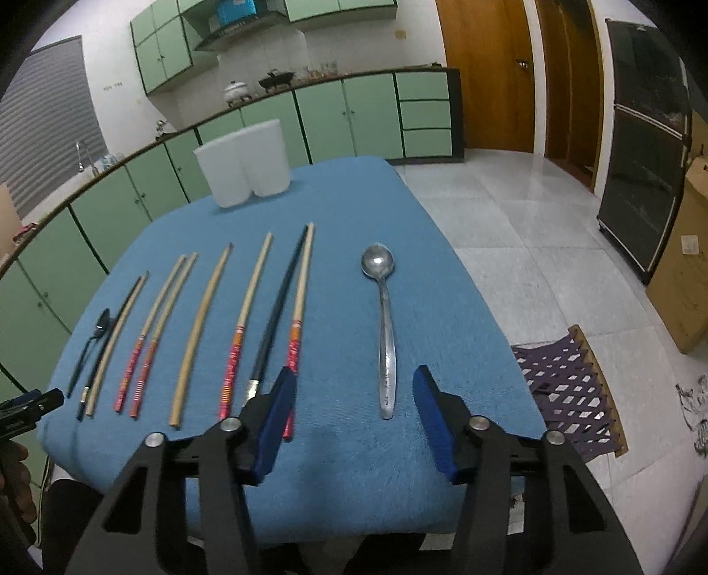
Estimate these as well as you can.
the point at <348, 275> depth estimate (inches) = 9
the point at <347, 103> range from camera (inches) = 62
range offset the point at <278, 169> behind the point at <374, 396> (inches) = 10
